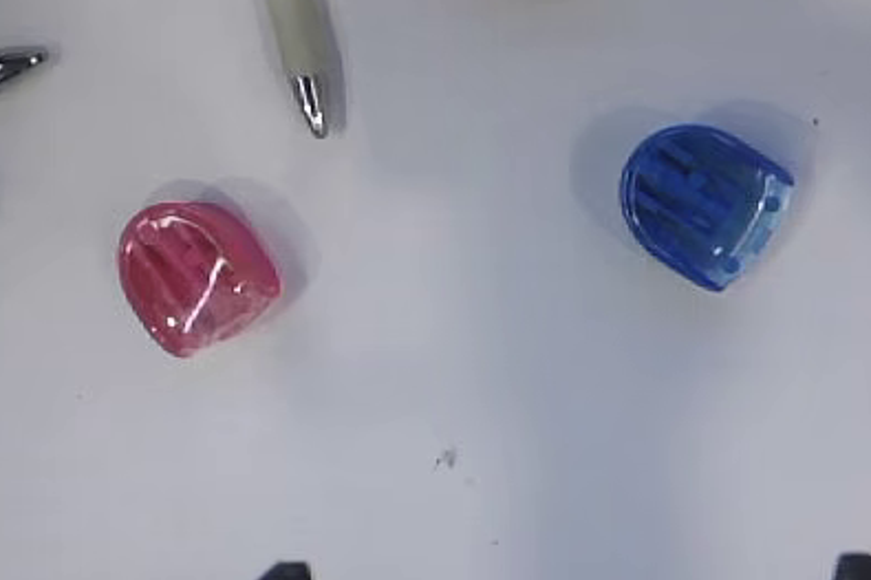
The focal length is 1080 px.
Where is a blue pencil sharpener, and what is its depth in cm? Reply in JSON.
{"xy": [704, 195], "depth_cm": 27.2}
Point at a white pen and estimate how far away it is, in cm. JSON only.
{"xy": [296, 18], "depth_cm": 28.9}
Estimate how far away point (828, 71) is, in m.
0.28
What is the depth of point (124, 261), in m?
0.30
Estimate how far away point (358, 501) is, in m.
0.32
